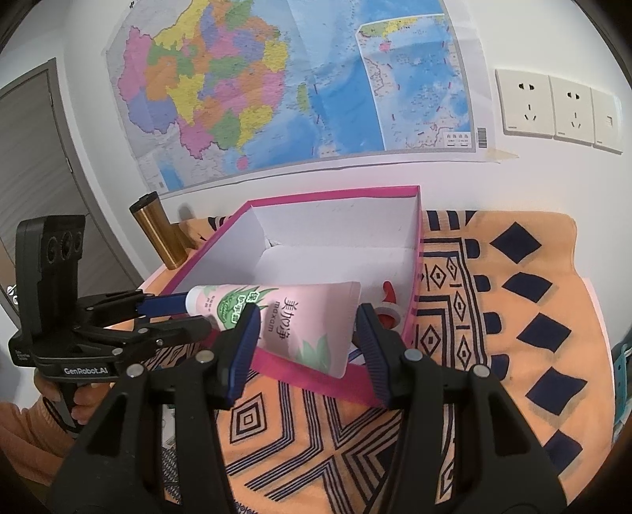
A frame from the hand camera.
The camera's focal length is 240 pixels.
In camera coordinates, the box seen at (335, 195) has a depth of 13.4 inches.
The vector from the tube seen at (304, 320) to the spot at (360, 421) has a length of 5.9 inches.
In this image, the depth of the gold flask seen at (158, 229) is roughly 19.9 inches.
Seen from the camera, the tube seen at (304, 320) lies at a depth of 4.7 inches.
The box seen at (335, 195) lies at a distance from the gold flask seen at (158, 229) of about 16.9 inches.
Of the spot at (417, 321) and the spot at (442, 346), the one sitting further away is the spot at (417, 321).
